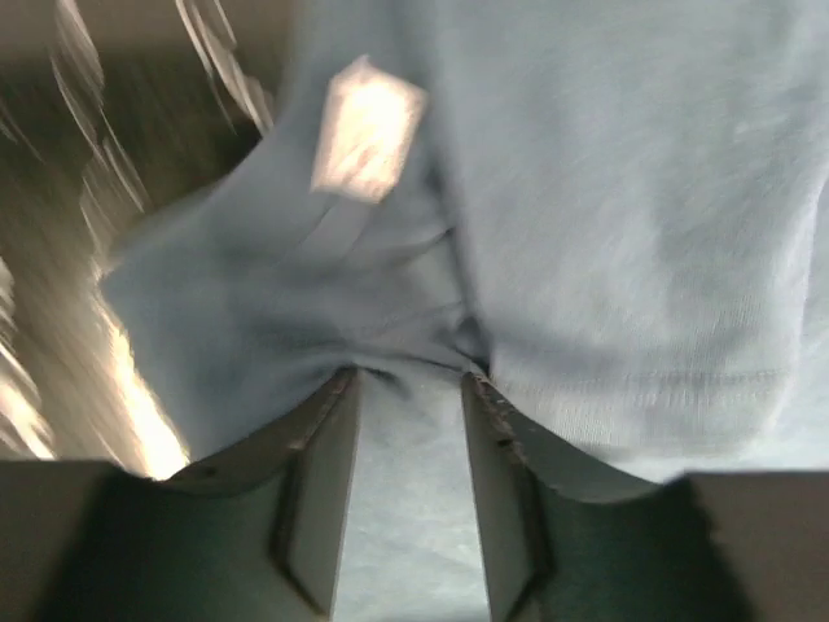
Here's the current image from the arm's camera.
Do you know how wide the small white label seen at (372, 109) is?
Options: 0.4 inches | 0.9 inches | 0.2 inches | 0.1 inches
0.9 inches
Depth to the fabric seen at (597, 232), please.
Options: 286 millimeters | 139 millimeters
139 millimeters
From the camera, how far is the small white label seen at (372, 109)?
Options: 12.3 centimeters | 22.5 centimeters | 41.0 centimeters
12.3 centimeters
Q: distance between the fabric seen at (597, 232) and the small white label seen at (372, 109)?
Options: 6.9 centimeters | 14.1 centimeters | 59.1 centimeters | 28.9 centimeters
6.9 centimeters
